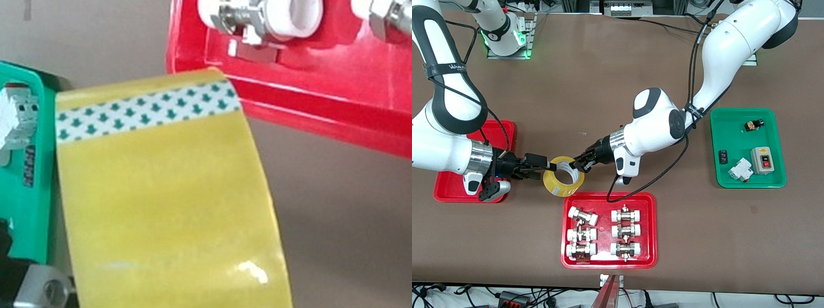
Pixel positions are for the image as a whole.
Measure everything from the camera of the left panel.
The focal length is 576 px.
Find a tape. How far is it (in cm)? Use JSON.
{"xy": [181, 264], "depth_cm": 14.3}
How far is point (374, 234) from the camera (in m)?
0.41
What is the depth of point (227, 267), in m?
0.14
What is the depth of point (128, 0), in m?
0.63
